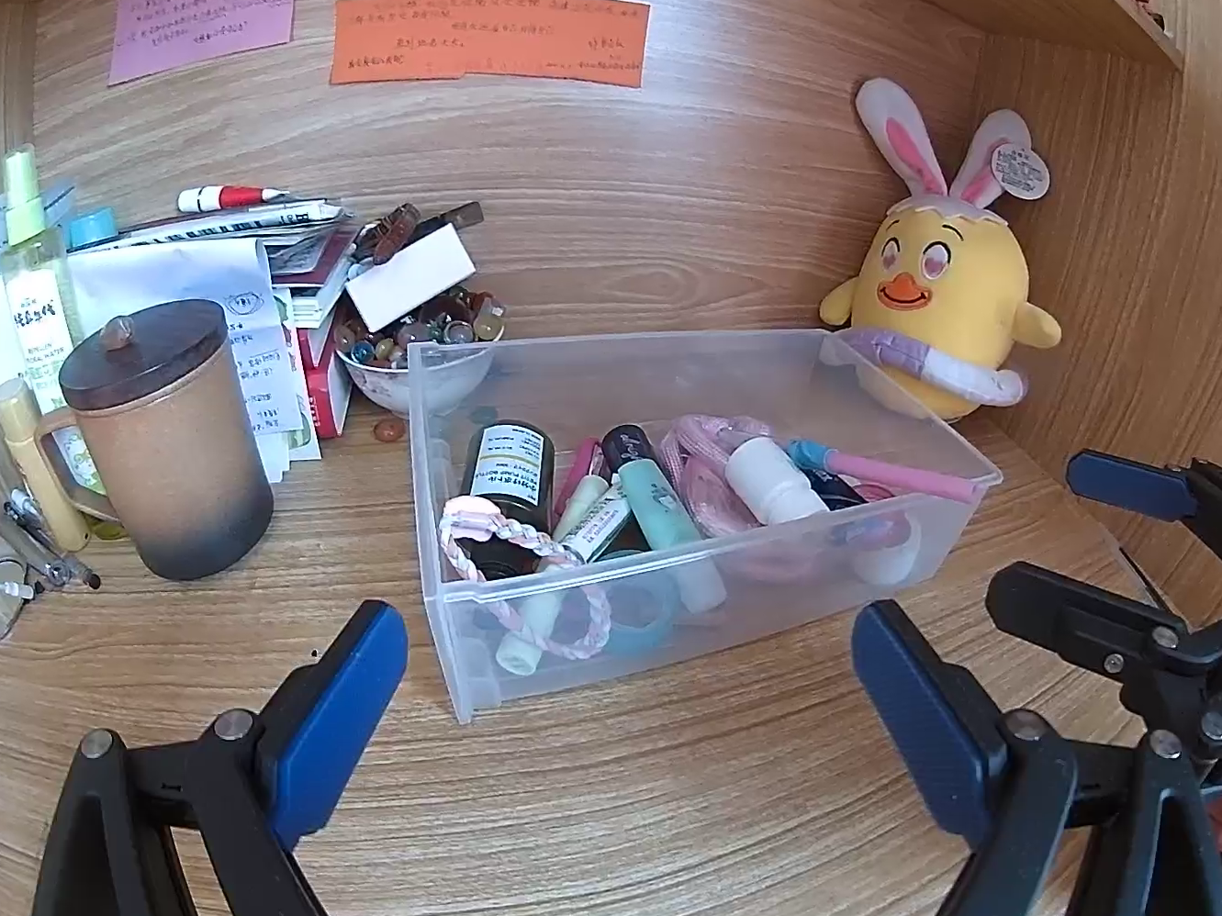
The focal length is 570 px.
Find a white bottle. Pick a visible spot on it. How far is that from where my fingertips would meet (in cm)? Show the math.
Where the fingertips would meet: pixel (630, 597), depth ≈ 13.1 cm
White bottle: pixel (774, 481), depth ≈ 24.0 cm
Forward = object depth - fingertip depth = 24.0 - 13.1 = 10.9 cm
Right of the fingertips ≈ 6.2 cm
Down from the fingertips ≈ -2.1 cm
Total distance = √(forward² + right² + down²) = √(10.9² + 6.2² + (-2.1)²) = 12.7 cm
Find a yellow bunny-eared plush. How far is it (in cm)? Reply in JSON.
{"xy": [939, 334], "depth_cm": 34.9}
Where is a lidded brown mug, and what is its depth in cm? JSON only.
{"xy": [163, 440], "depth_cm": 17.2}
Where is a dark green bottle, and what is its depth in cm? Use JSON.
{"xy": [510, 467], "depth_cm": 23.1}
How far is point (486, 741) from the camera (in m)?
0.184
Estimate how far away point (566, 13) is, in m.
0.288
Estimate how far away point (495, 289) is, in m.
0.389
